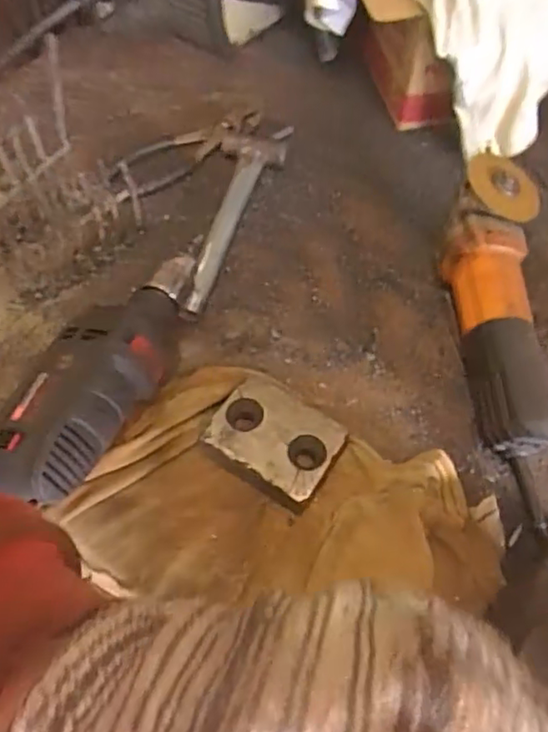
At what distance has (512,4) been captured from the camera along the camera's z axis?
0.528m

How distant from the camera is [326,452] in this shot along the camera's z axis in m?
0.483

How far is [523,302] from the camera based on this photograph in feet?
1.714

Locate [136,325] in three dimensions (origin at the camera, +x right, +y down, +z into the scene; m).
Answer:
(-0.108, -0.033, 0.486)

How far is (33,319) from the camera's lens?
22.28 inches

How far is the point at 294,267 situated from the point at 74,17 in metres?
0.419

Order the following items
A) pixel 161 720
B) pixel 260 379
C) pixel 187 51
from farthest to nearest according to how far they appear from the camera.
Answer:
pixel 187 51 > pixel 260 379 > pixel 161 720

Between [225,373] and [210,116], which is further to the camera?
[210,116]

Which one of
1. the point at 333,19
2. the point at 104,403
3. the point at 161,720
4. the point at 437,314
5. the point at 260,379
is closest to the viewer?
the point at 161,720

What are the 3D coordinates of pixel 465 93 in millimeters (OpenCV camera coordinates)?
(192, -274, 581)

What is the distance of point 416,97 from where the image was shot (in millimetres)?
654

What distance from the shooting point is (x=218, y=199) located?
2.061 feet

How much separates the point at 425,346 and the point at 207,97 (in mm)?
401

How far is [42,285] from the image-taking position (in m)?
0.577

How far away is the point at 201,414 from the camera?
20.12 inches

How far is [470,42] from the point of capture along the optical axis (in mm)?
540

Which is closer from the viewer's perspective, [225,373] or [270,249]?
[225,373]

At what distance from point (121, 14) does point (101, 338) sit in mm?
445

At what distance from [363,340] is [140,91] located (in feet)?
1.333

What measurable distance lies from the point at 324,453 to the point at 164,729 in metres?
0.325

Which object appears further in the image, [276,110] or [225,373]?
[276,110]

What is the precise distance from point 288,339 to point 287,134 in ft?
0.851

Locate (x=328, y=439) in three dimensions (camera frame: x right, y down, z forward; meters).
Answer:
(0.044, 0.058, 0.485)
